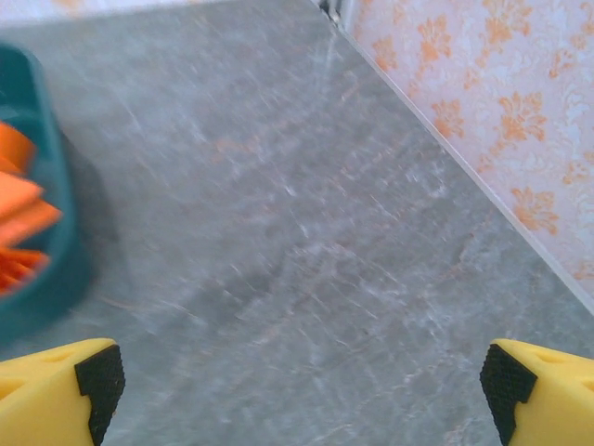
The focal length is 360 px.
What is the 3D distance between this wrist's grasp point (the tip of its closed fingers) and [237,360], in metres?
0.155

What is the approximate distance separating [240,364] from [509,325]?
19.4 cm

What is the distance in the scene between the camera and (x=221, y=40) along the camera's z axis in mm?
429

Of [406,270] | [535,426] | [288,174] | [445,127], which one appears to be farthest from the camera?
[445,127]

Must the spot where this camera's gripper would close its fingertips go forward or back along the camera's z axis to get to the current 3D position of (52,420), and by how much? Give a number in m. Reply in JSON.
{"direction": "back", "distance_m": 0.025}

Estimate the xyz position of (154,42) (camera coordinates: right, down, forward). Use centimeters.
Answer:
(-16.9, -20.5, 41.5)

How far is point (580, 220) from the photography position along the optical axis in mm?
325

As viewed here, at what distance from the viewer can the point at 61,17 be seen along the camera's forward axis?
422mm

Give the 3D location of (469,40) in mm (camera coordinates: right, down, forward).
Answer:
(169, -180, 361)

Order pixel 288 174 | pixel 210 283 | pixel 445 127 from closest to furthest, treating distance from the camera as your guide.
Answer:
pixel 210 283
pixel 288 174
pixel 445 127

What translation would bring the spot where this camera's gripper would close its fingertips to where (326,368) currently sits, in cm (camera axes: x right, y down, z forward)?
(1.6, 6.1, 14.2)

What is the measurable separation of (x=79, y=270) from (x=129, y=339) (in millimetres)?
56

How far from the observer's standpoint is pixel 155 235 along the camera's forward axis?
0.277 meters

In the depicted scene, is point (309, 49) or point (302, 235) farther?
point (309, 49)

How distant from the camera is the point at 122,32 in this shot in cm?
41.9

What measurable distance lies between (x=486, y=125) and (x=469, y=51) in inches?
3.04

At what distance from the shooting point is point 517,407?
80mm

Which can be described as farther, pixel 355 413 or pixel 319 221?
pixel 319 221

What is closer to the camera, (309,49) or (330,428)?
(330,428)

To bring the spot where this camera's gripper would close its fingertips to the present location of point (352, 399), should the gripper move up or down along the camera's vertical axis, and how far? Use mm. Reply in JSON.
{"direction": "down", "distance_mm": 77}

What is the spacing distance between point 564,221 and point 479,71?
16.7 cm

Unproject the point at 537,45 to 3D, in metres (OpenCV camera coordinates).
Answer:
(0.201, -0.148, 0.305)

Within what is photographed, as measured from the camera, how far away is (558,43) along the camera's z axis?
29.2 centimetres

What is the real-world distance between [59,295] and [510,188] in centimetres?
40.8

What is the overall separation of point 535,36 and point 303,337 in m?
0.312

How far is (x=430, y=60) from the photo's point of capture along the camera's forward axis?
41.8 cm

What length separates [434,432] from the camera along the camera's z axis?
220 mm
